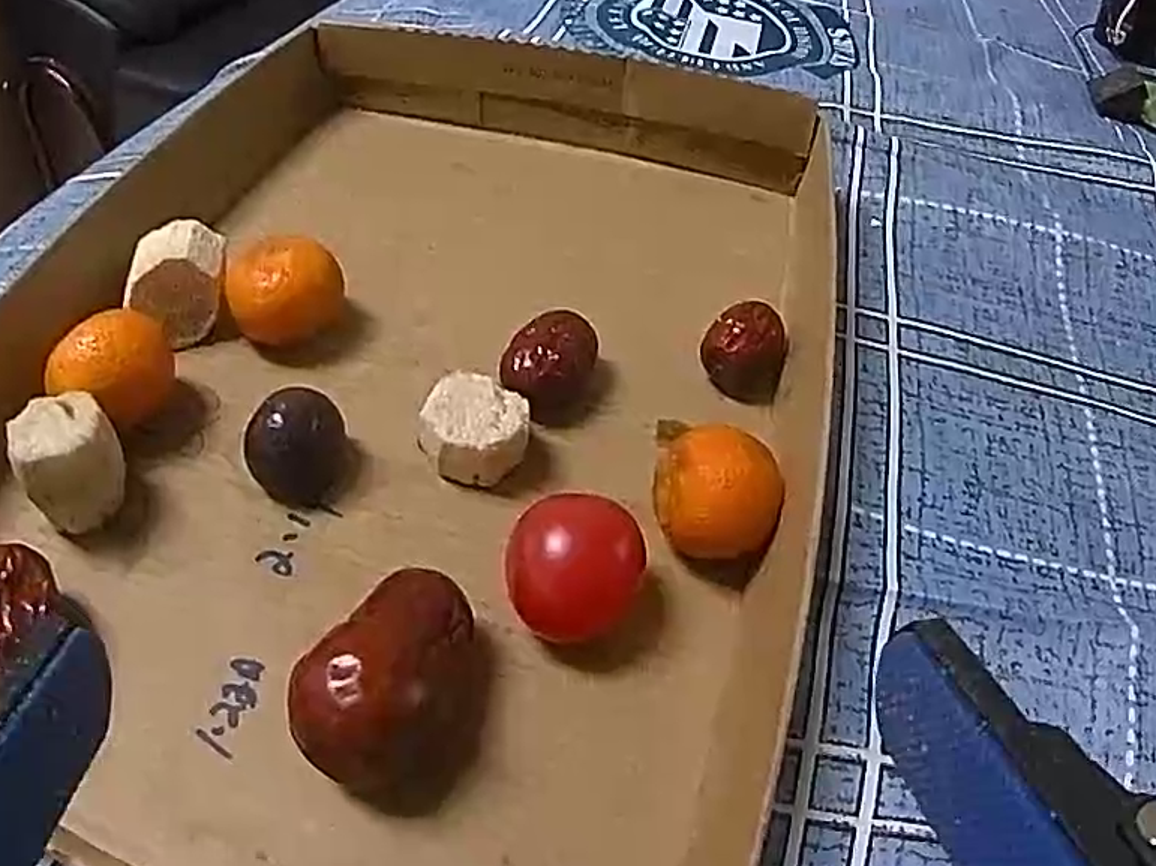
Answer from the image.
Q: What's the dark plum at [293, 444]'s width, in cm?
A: 2.7cm
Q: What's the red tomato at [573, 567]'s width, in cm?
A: 3.0cm
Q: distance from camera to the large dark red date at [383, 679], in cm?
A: 15.9cm
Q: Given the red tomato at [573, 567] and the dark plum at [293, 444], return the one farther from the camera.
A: the dark plum
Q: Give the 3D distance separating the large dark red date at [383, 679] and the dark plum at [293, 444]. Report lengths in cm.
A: 6.9cm
